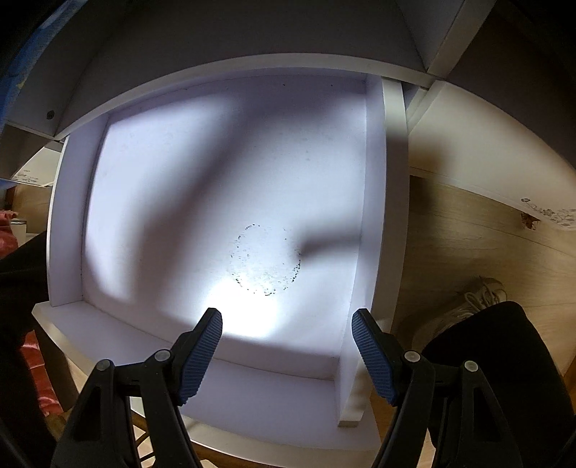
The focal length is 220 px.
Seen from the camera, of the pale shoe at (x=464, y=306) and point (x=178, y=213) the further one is the pale shoe at (x=464, y=306).
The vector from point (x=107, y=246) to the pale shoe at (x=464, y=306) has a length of 54.9 centimeters.
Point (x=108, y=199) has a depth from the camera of 23.2 centimeters.
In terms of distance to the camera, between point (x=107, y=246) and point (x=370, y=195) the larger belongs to point (x=107, y=246).
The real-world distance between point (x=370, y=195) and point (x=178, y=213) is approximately 18.9 centimeters.
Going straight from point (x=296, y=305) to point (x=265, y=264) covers 4.8 centimeters.
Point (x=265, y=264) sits 20.4 centimeters from the camera.
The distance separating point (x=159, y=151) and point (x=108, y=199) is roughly 10.9 centimeters.
